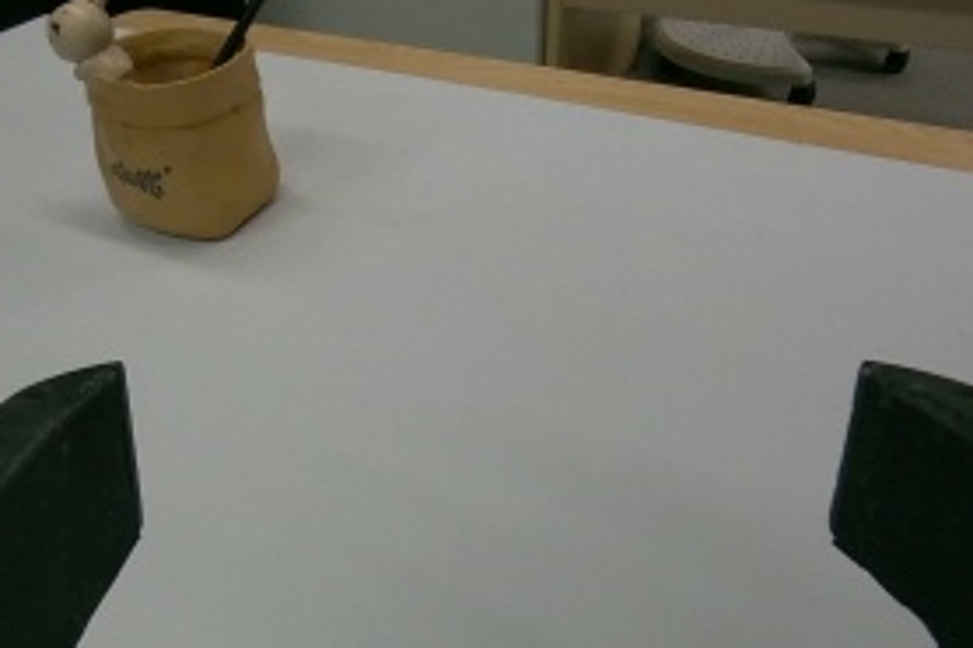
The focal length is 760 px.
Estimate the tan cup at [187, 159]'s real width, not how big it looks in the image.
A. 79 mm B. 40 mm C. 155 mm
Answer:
A
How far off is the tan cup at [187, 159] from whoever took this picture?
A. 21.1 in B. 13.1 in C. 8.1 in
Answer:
B
